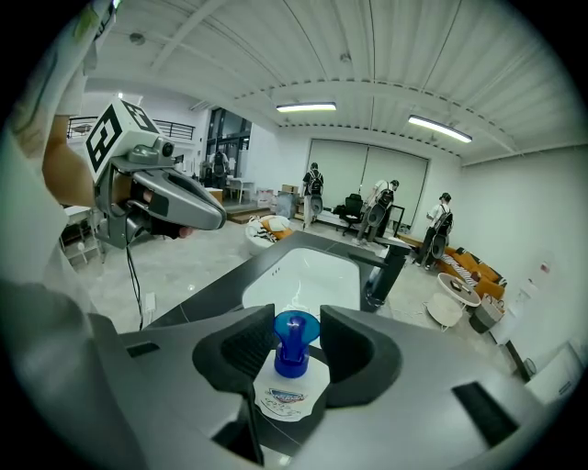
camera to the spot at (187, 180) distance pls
About 14.7 cm

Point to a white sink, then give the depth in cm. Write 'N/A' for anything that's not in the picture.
(308, 274), 61.5 cm

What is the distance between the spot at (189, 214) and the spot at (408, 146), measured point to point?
About 491.9 cm

